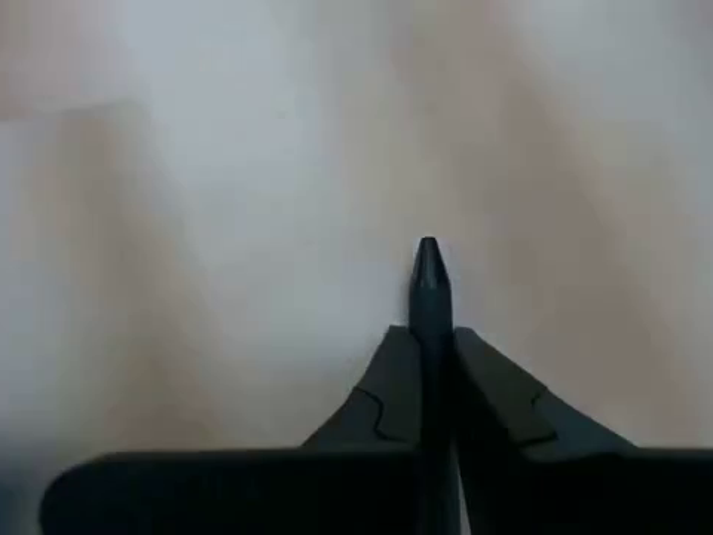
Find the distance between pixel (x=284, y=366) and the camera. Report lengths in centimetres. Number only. 10.1
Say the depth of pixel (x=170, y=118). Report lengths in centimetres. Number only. 11.2
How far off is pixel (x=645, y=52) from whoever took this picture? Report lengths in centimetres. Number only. 14.6
